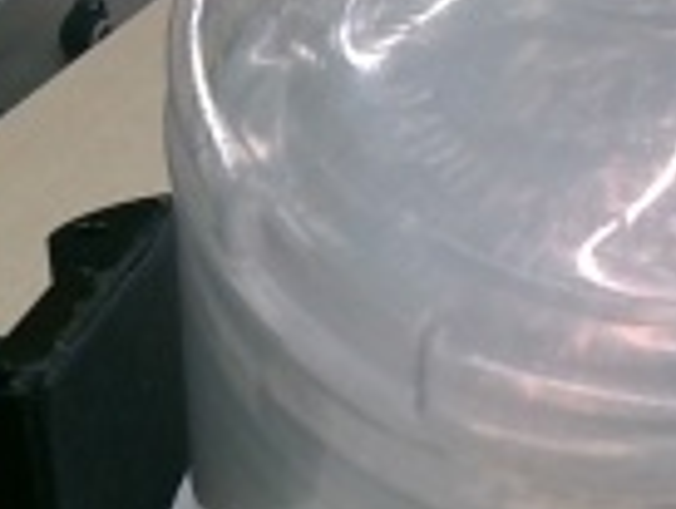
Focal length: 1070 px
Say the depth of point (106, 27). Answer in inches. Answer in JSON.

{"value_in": 51.0}

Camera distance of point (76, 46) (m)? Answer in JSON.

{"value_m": 1.261}

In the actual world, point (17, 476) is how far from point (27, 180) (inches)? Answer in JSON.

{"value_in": 10.3}

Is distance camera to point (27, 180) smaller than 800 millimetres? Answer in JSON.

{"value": true}

